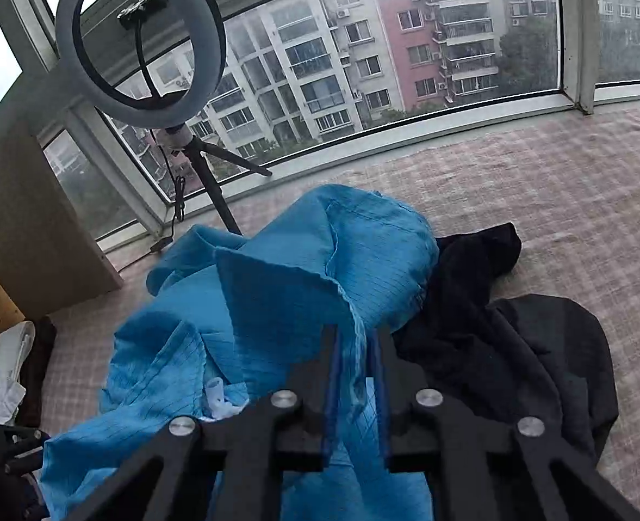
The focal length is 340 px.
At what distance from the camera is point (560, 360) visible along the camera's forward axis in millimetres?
199

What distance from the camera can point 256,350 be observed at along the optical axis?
0.142m

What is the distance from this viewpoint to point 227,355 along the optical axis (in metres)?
0.220

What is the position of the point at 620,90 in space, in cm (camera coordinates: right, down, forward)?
(60.8, -35.0, 40.9)

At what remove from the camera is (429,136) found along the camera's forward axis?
0.518m

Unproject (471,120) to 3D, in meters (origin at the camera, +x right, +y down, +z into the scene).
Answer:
(0.256, -0.241, 0.499)

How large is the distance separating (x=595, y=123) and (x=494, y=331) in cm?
48.1

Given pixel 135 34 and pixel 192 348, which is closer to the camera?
pixel 192 348

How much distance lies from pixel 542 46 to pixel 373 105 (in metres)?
0.346

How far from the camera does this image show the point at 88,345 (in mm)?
538

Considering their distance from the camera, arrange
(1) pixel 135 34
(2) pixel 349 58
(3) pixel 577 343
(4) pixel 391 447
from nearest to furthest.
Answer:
(4) pixel 391 447 → (3) pixel 577 343 → (1) pixel 135 34 → (2) pixel 349 58

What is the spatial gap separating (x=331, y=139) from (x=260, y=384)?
20.27 inches

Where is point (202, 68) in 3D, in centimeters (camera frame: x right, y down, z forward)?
(-12.9, -19.8, 29.7)

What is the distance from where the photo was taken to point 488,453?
0.060 m

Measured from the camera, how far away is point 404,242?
0.977ft

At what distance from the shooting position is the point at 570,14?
0.321 meters

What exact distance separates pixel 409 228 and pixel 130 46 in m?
0.459

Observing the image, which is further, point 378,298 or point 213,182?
point 213,182

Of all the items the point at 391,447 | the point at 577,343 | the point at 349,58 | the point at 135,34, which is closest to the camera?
the point at 391,447

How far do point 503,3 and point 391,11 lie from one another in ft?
0.651

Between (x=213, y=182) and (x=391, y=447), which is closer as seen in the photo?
(x=391, y=447)

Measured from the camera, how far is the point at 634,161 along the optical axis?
32.8 cm

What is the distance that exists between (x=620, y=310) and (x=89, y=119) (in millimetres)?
840
